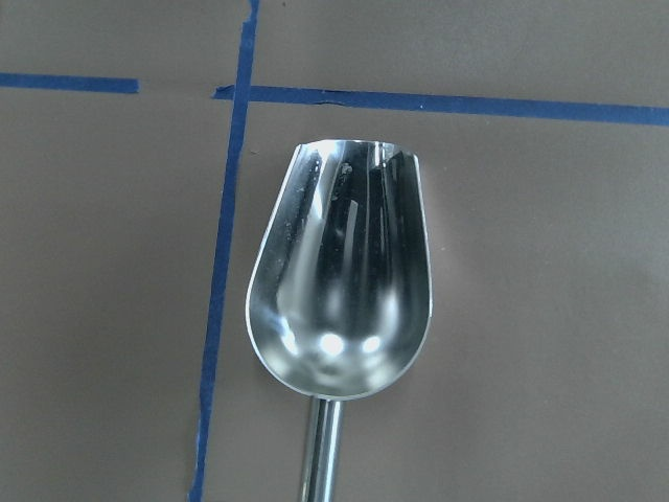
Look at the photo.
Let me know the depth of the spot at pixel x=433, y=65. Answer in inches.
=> 11.5 inches
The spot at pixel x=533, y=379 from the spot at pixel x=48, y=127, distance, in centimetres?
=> 35.2 centimetres
